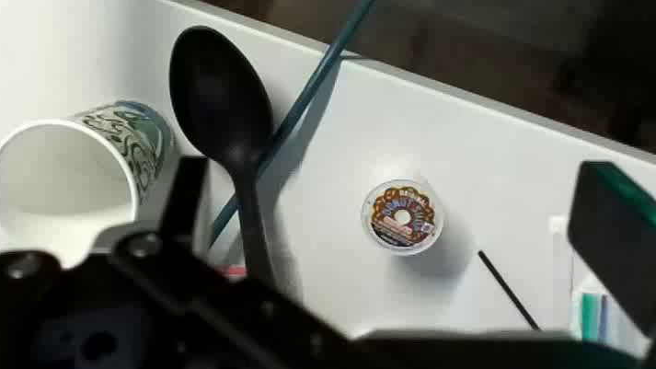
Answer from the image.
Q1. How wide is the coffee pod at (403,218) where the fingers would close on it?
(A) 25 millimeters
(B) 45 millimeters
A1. B

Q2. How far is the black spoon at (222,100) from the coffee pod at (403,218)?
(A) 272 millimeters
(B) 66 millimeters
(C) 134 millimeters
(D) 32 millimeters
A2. C

